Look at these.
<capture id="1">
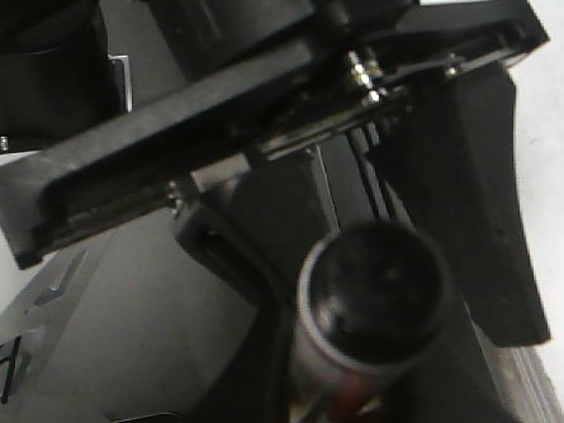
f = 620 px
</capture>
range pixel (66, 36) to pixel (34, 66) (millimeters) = 27
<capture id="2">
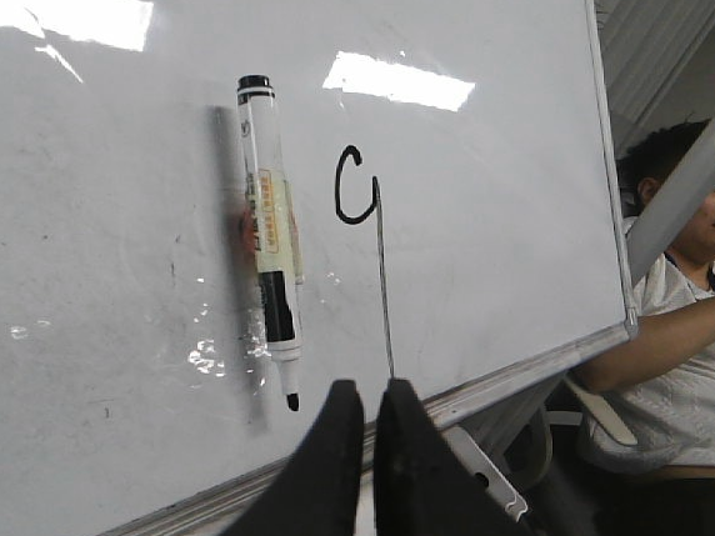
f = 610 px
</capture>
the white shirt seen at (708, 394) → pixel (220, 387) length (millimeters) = 967
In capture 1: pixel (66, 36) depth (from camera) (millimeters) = 376
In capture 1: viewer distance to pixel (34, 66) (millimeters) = 382
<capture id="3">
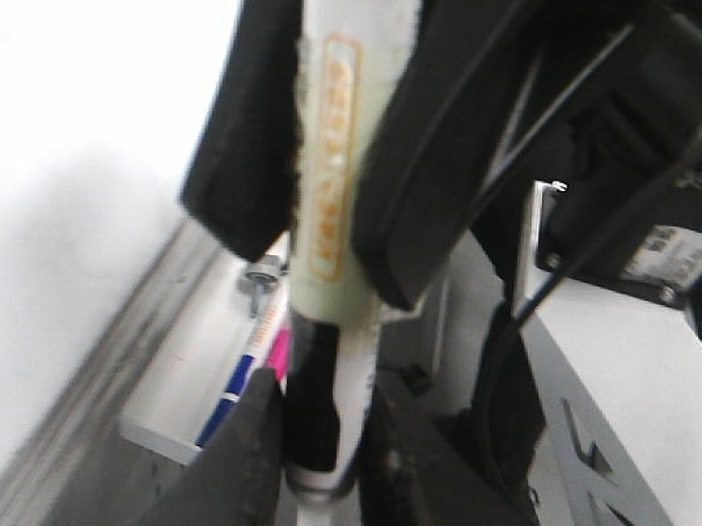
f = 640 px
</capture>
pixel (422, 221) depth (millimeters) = 82
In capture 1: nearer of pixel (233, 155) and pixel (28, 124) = pixel (233, 155)
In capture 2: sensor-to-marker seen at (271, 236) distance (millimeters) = 250
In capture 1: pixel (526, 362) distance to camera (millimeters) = 260
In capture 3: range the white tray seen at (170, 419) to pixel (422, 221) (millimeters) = 336
